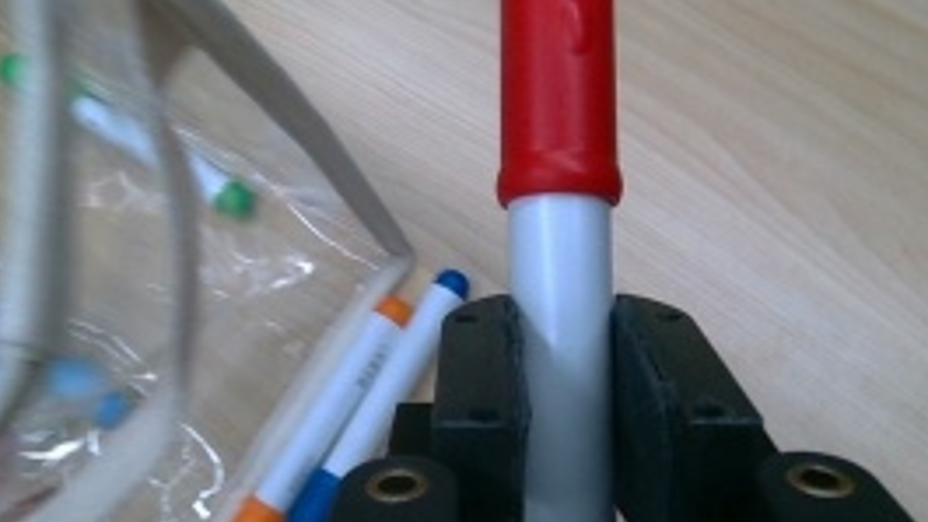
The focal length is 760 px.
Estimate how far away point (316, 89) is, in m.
0.339
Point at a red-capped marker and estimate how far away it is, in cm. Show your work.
Pixel: (562, 148)
Endpoints: (516, 304), (611, 304)
Span in the image = 611 - 516 = 95 px
Actual span ~ 1.4 cm
Distance = focal length * actual span / span in the image = 760 * 1.4 / 95 = 11.2 cm
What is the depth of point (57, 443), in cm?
29.1
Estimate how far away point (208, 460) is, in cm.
28.8
